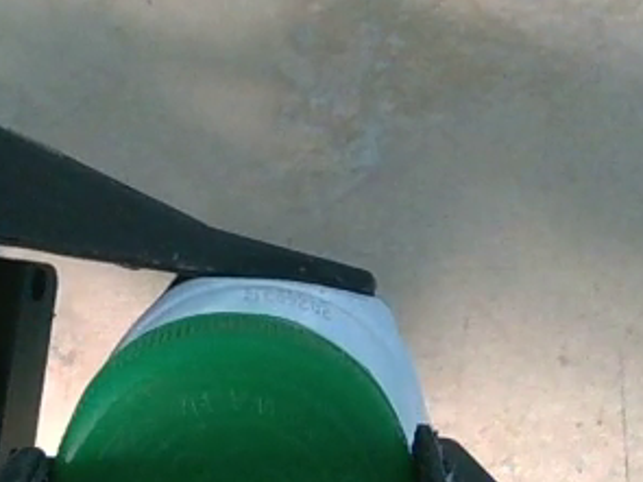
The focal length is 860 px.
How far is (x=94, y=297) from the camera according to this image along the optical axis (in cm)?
31.4

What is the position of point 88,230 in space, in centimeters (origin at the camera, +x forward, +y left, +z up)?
(13.7, 3.8, 0.2)

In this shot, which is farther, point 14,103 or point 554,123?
point 14,103

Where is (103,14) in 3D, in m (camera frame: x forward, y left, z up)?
(0.336, 0.089, 0.092)

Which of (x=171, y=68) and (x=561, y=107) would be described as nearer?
(x=561, y=107)

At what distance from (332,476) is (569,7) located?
24.9cm

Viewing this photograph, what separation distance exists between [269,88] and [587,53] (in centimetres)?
11.1

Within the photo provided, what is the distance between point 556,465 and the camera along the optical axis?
0.902 ft

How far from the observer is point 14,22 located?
0.34 m

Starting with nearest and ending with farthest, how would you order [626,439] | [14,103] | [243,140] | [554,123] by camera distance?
[626,439]
[554,123]
[243,140]
[14,103]

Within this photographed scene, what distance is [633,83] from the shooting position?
0.29 metres

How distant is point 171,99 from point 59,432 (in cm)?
13.1

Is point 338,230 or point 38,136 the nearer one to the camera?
point 338,230

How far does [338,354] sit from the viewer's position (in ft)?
0.31

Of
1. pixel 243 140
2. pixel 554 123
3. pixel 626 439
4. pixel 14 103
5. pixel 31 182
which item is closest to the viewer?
pixel 31 182

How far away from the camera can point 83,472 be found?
0.294 ft

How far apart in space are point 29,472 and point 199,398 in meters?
0.02

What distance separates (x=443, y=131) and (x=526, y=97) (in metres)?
0.03

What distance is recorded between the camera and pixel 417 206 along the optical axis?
0.30m

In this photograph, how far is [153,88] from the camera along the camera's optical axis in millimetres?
326

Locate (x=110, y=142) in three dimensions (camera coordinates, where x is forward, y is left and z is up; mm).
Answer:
(325, 82, 38)

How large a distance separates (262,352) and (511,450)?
0.20 metres

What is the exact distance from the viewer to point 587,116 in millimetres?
292
